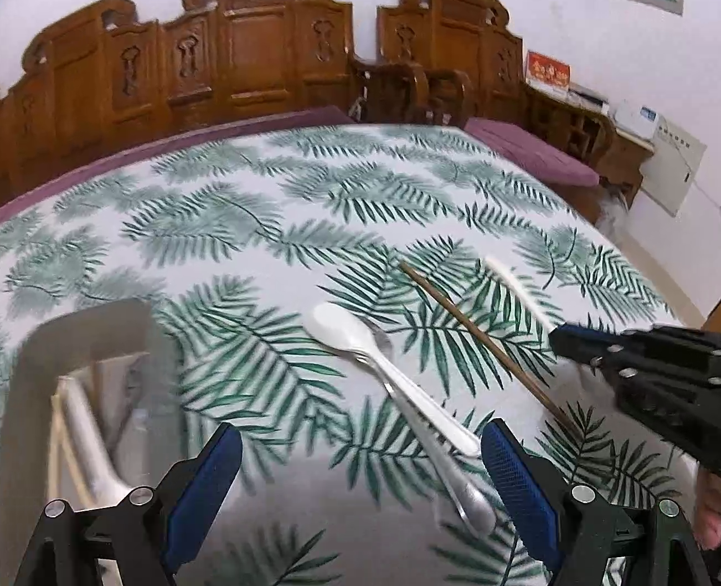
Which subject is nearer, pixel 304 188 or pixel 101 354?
pixel 101 354

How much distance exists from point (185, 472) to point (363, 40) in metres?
1.447

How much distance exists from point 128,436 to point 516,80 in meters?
1.752

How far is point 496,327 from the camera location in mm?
255

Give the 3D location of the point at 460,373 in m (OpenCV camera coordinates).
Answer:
(0.069, 0.054, 0.221)

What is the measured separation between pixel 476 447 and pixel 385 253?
0.190 metres

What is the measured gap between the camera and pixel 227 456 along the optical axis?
98 mm

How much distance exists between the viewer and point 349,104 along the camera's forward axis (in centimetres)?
113.4

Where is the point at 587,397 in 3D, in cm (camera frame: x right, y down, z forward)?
(17.5, 7.5, 21.0)

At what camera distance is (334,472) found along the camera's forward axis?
0.168m

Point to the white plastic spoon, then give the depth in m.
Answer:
[391, 378], 0.202 m

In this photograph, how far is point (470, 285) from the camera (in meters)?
0.290

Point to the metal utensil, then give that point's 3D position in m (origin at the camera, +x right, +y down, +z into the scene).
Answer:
(461, 489), at (0.057, 0.109, 0.162)

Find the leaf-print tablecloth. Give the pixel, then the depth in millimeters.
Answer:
(253,223), 342 millimeters

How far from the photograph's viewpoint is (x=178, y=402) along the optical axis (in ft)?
0.605

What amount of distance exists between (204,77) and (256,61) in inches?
7.44

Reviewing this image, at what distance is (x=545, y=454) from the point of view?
0.177 meters

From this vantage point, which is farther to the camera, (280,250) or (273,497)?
(280,250)

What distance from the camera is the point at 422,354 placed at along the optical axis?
232 mm
